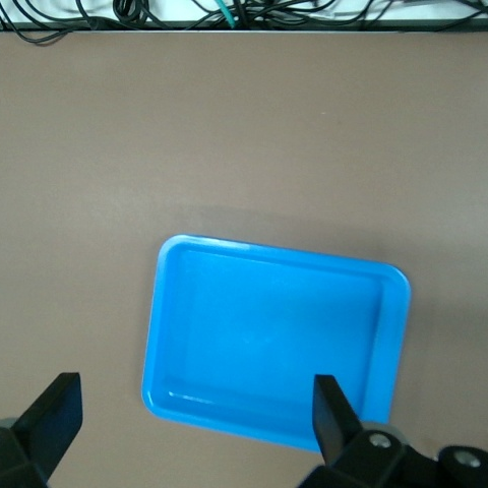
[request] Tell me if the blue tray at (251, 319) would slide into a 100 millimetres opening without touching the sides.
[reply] No.
